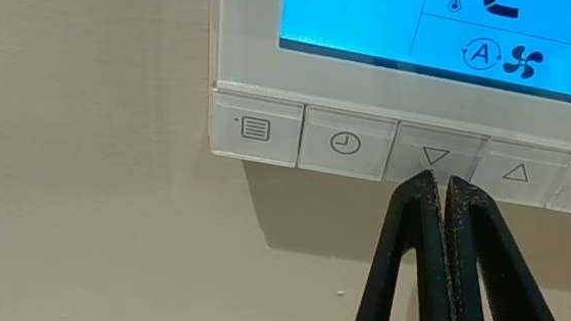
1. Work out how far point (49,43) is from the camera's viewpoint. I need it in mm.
135mm
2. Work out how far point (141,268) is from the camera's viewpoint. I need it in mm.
180mm
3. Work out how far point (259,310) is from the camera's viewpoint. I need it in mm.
186mm
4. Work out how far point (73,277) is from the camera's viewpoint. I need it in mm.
187mm
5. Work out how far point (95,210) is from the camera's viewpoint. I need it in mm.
167mm
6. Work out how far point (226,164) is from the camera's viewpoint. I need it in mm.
150mm
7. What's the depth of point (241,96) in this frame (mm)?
116mm
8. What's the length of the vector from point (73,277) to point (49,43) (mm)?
75mm
